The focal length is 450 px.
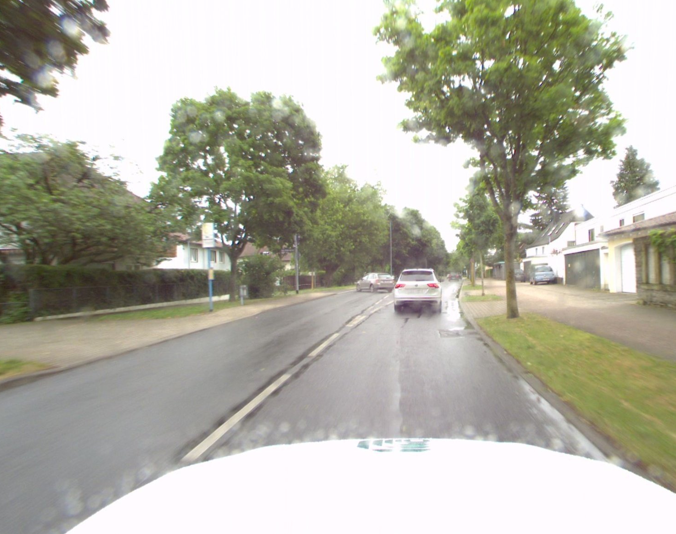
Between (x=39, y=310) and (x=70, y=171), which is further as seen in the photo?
(x=70, y=171)

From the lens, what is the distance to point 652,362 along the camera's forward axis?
222 inches

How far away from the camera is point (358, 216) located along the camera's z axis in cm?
5078

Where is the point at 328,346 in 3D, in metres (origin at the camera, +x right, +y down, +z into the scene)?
(-0.14, 1.57, 8.96)

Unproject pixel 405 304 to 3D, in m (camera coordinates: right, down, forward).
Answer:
(2.64, 1.38, 16.49)

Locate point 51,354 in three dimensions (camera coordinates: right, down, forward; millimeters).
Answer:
(-5171, 1581, 8844)

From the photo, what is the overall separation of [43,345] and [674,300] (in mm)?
15413

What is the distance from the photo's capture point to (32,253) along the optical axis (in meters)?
19.9

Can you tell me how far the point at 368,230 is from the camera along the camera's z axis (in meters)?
52.1

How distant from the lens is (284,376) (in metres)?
6.59

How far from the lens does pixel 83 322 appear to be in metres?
15.5

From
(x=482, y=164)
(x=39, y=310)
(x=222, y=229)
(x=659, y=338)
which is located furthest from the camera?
(x=222, y=229)

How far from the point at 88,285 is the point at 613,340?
1939 centimetres

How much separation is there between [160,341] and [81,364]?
2566mm

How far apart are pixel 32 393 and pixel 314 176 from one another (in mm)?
18351

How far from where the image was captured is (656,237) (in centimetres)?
1170

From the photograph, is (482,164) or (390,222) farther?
(390,222)

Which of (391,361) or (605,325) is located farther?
(605,325)

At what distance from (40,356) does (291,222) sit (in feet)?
46.6

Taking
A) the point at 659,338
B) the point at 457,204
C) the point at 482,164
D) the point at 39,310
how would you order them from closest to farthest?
1. the point at 659,338
2. the point at 482,164
3. the point at 39,310
4. the point at 457,204

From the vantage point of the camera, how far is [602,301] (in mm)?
14888

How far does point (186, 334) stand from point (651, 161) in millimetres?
62501

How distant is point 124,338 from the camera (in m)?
10.8
